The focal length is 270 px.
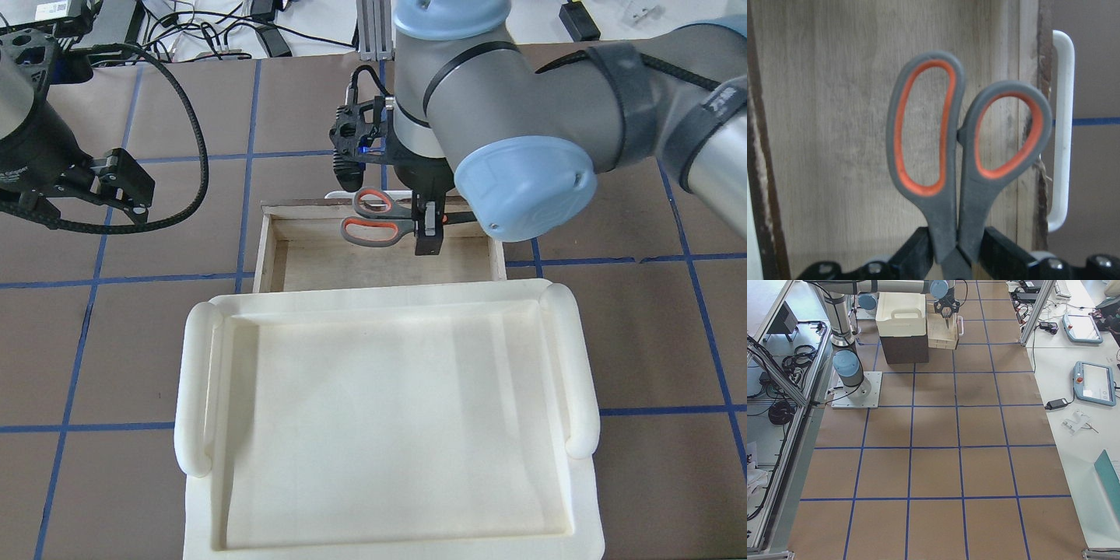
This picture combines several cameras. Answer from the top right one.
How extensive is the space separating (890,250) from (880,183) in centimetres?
6.5

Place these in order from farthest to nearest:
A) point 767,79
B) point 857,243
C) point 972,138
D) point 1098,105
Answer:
1. point 1098,105
2. point 857,243
3. point 767,79
4. point 972,138

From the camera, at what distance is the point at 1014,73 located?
215 millimetres

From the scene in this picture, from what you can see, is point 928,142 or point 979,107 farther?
point 928,142

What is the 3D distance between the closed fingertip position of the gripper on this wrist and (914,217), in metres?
0.098

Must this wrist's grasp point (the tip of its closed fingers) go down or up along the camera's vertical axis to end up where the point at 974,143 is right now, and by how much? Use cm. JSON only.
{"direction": "up", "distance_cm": 5.6}

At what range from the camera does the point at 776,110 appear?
0.228 m

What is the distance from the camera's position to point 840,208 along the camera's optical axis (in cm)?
24.3

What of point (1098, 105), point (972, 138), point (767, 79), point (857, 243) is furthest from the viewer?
point (1098, 105)

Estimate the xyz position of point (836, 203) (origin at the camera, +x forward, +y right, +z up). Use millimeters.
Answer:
(243, -88, -56)

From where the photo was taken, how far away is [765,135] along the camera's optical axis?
0.160 m

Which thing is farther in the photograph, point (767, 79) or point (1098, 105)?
point (1098, 105)

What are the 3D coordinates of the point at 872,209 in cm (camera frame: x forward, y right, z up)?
(24.7, -5.6, -6.2)

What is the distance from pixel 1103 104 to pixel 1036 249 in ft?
0.853

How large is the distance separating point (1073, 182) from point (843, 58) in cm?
33.5

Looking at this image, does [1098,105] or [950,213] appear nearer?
[950,213]

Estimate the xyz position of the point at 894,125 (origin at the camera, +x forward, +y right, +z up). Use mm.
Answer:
(144, -21, 8)

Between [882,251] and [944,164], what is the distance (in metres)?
0.155

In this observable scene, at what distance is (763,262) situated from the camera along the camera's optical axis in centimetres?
16.1

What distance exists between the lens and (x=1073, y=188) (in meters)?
0.380

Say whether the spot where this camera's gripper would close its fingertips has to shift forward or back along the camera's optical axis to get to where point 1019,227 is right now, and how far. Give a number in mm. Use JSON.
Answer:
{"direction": "forward", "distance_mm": 59}

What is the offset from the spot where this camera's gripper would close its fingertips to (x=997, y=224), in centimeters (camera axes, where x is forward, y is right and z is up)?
(8.7, 4.6, -1.9)

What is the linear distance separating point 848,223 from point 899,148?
13.7 cm

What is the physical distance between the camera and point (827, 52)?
229 mm

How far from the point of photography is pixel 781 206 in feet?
0.782

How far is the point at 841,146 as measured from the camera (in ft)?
0.779

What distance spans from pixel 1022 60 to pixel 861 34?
135mm
